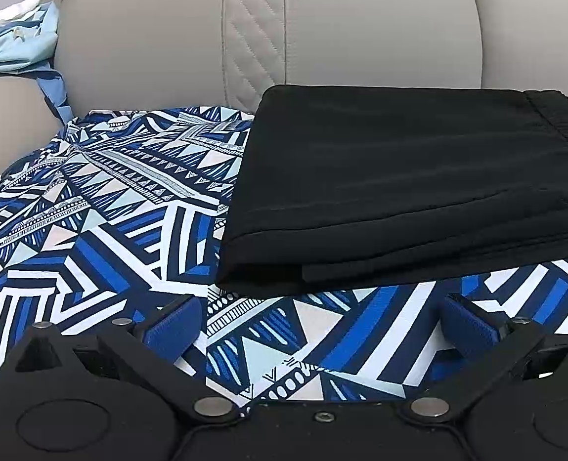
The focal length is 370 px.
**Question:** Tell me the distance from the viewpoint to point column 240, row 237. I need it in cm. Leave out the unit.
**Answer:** 15.7

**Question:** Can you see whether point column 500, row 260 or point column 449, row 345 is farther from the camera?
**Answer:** point column 500, row 260

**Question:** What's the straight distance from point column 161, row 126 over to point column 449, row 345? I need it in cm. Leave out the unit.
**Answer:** 41.8

